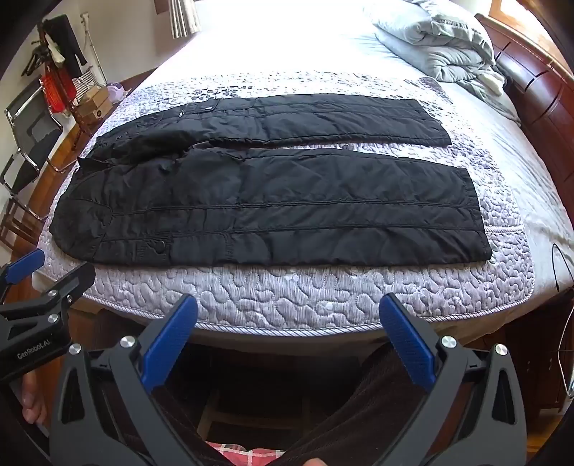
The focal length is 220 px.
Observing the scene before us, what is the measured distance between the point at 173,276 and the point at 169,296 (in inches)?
1.16

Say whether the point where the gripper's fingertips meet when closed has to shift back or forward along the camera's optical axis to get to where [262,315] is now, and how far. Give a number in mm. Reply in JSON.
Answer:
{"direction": "forward", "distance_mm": 137}

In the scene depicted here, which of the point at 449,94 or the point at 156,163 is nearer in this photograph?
the point at 156,163

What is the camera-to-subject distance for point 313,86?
0.534 metres

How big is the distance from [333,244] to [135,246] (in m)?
0.299

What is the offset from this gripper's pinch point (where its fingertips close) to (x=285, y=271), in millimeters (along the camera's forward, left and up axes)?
(161, 6, -9)

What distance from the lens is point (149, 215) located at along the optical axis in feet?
1.000

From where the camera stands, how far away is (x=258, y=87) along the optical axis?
1.742ft

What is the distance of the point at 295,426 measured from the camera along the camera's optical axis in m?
0.513

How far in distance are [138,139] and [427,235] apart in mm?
565

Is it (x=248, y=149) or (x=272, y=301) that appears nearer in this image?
(x=272, y=301)

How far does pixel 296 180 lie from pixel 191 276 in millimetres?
212

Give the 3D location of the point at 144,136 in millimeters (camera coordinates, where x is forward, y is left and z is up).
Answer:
(344, 293, 203)

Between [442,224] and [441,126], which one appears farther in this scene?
[441,126]

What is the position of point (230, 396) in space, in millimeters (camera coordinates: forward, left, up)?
(561, 191, -520)

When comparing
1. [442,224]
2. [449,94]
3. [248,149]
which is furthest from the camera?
[449,94]

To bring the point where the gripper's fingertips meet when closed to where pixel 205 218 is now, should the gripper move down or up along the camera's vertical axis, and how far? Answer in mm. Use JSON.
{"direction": "up", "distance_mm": 64}

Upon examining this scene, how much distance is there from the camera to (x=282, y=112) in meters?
0.420

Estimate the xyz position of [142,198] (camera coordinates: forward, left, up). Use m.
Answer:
(0.320, 0.256, 0.067)

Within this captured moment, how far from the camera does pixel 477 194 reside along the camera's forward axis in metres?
0.337

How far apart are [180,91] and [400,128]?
65.9cm

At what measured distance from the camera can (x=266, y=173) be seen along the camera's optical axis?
34.3 cm

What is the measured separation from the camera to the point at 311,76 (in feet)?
1.889

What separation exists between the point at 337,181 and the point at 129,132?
545 millimetres

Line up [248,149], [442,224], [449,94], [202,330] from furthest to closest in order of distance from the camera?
[449,94], [248,149], [442,224], [202,330]

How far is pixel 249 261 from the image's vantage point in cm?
28.5

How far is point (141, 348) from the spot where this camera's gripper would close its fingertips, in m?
0.088
